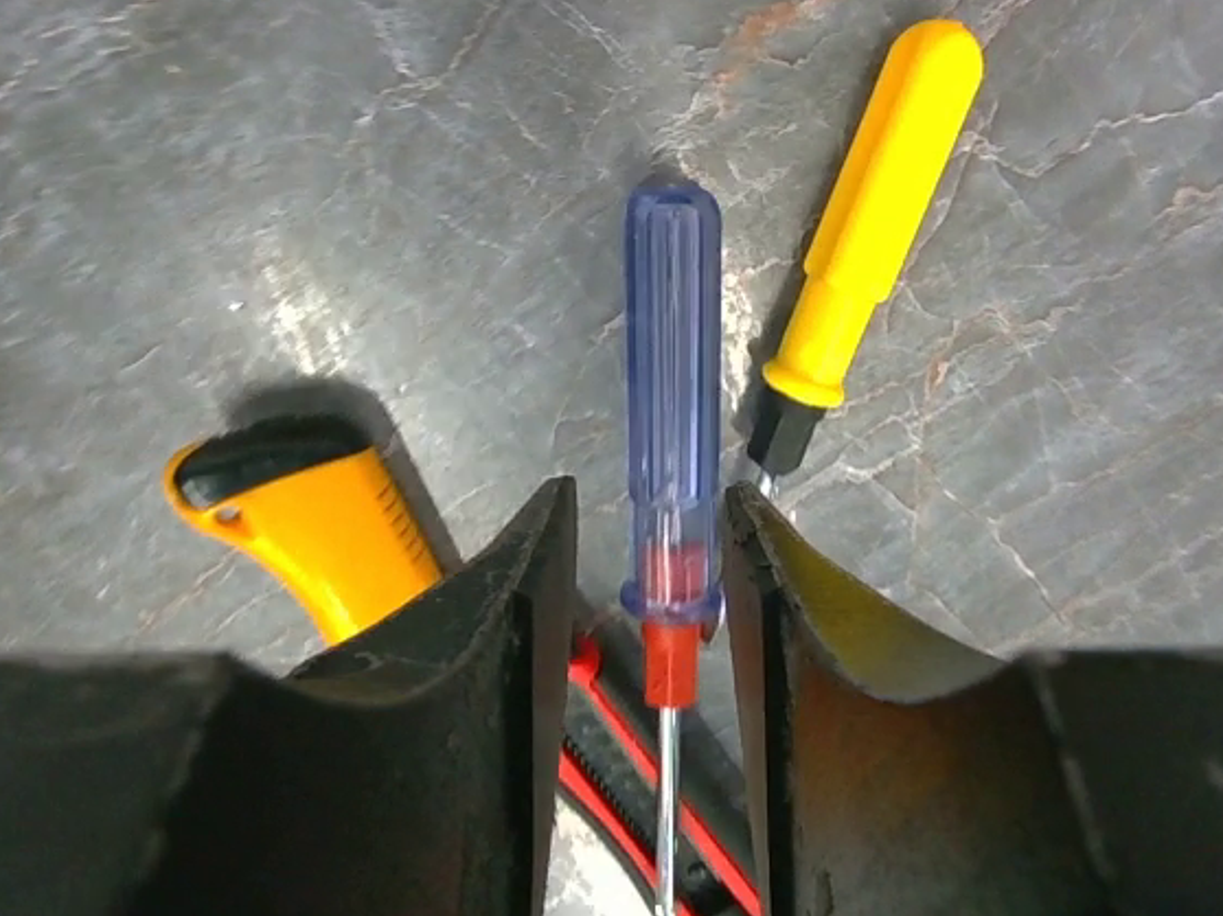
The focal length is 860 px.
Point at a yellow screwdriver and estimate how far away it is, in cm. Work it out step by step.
Position in the image: (873, 233)
Endpoints: (766, 473), (954, 20)
Span in pixels = √((954 − 766)² + (473 − 20)²) = 490 px
Physical span ≈ 10.2 cm
Distance = focal length × physical span ÷ span in pixels = 860 × 10.2 ÷ 490 = 17.9 cm
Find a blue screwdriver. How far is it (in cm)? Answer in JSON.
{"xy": [673, 331], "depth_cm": 17.4}
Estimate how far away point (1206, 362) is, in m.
0.212
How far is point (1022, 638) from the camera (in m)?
0.235
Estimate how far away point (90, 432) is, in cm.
19.3
